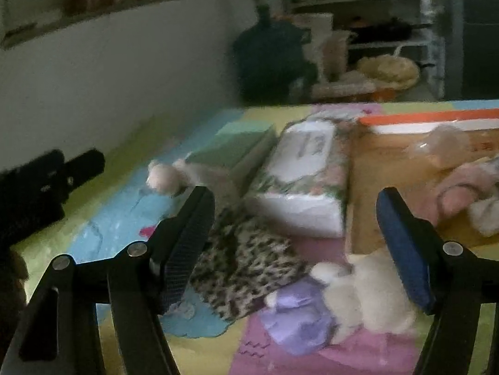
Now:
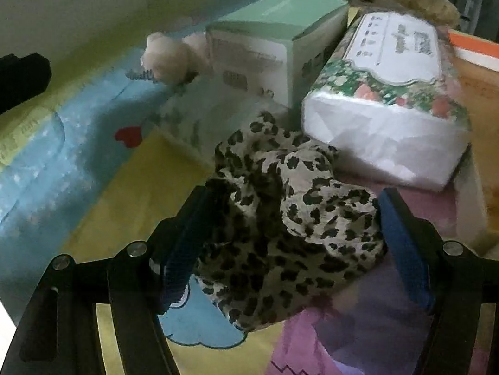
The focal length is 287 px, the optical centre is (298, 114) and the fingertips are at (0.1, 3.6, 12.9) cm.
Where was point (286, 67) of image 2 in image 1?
[233, 181]
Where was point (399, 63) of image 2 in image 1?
[295, 167]
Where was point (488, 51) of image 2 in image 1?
[399, 120]
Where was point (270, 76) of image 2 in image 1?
[226, 186]
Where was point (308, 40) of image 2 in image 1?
[245, 161]
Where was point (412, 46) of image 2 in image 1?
[310, 150]
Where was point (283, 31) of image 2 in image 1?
[227, 160]
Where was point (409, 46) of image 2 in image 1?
[307, 151]
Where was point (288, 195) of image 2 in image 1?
[238, 245]
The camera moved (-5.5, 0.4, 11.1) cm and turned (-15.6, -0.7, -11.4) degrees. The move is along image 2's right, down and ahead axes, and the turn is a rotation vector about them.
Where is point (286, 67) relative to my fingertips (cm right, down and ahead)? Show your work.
Match in image 1: (233, 181)
Lens distortion: small
With the camera's turn undone = (233, 181) rotated by (15.6, 0.7, 11.4) degrees = (234, 89)
Parallax in x = 234 - 286 = -52 px
Pixels from centre = 234 - 298 = -64 px
Depth = (focal length · move right - pixels from centre · move ahead) / parallax = (287 · (-5.5) - (-64) · 11.1) / (-52) = (-1578.5 - (-710.4)) / (-52) = -868.1 / (-52) = 16.7 cm
Right of the camera = (x - centre x) · depth / focal length = (286 - 298) · 16.7 / 287 = -0.7 cm
Down from the camera = (y - centre y) · depth / focal length = (67 - 114) · 16.7 / 287 = -2.7 cm
Offset = (right, down, depth) - fingertips = (-0.7, -2.7, 16.7) - (0.1, 3.6, 12.9) = (-0.8, -6.3, 3.8) cm
Between the fingers? no
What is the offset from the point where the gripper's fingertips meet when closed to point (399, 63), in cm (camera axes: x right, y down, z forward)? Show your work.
Match in image 1: (295, 167)
Lens distortion: small
With the camera's turn undone = (295, 167) rotated by (15.6, 0.7, 11.4) degrees = (296, 87)
Parallax in x = 296 - 399 = -103 px
Pixels from centre = 296 - 298 = -2 px
Depth = (focal length · move right - pixels from centre · move ahead) / parallax = (287 · (-5.5) - (-2) · 11.1) / (-103) = (-1578.5 - (-22.2)) / (-103) = -1556.3 / (-103) = 15.1 cm
Right of the camera ≈ 5.6 cm
Down from the camera ≈ -2.8 cm
Offset = (right, down, depth) - fingertips = (5.6, -2.8, 15.1) - (0.1, 3.6, 12.9) = (5.5, -6.4, 2.2) cm
Between the fingers? no
